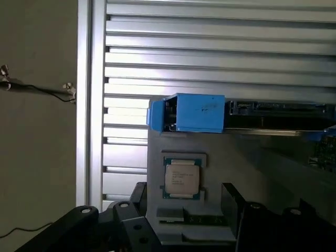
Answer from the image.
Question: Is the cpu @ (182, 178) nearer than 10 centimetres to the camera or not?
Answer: No.

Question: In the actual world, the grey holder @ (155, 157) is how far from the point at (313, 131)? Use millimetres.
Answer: About 179 millimetres, straight-line.

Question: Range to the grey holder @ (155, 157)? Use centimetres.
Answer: Roughly 26.1 centimetres from the viewpoint.

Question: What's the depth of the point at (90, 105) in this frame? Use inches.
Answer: 10.6 inches.

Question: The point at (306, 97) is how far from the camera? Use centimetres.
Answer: 26.1 centimetres, roughly.

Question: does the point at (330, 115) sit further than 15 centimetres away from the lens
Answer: No.

